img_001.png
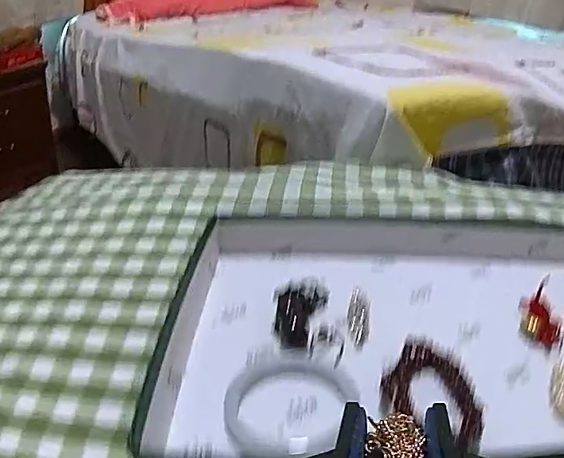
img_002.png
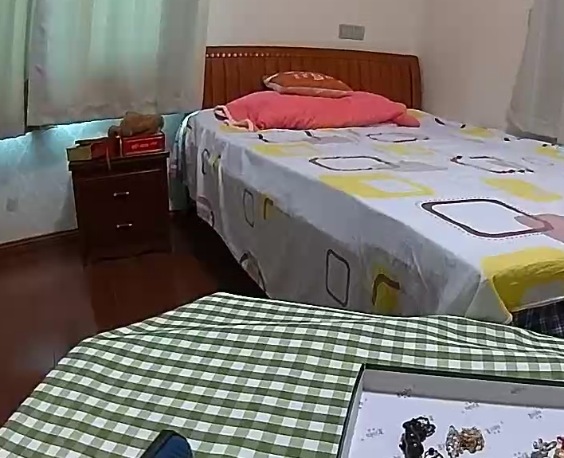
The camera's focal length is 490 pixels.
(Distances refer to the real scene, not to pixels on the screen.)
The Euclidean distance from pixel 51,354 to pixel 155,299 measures 47.8 cm.
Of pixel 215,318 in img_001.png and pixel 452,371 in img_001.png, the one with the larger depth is pixel 215,318 in img_001.png.
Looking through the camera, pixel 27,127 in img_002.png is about 209.9 cm away.
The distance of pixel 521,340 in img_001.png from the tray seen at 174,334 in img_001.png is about 20.9 cm.
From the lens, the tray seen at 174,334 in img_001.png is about 26.2 cm away.
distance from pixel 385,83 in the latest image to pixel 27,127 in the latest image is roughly 202.4 cm
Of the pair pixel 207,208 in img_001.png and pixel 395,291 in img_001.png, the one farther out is pixel 207,208 in img_001.png.
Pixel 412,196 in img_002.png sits 102.9 cm from the camera.
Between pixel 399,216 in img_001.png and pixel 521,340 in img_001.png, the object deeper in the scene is pixel 399,216 in img_001.png.
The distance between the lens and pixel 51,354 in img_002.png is 150.5 cm.
